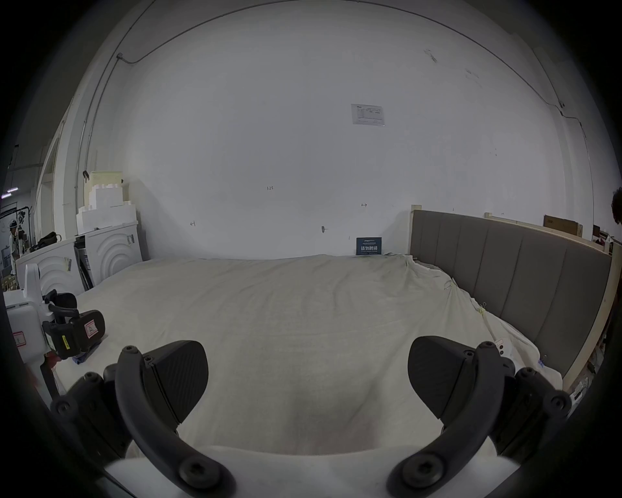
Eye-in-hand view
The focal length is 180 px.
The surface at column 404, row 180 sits 109.4cm from the camera.
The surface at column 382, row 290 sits 66.8cm from the camera.
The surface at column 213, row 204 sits 118.0cm from the camera.
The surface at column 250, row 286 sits 75.2cm from the camera.
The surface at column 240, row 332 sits 46.5cm from the camera.
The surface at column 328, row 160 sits 108.9cm from the camera.
